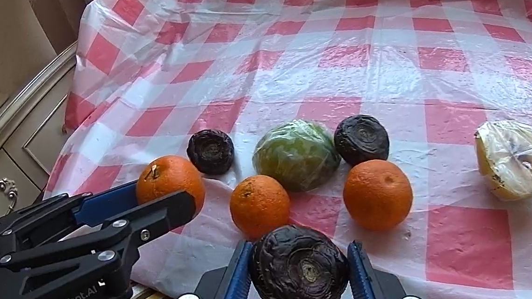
If you set the small dark fruit located at x=297, y=269 next to the green fruit located at x=297, y=153 on a table, which would be smaller? -> small dark fruit
Right or left? Which way must the red-and-white checked plastic cloth located at x=432, y=26 be moved for it to appear horizontally centred in the photo? -> left
Looking at the picture, would you say the green fruit located at x=297, y=153 is left or right of the red-and-white checked plastic cloth located at x=432, y=26? -> left
Which way must the red-and-white checked plastic cloth located at x=432, y=26 move to reach the small dark fruit located at x=297, y=269, left or right? -> left
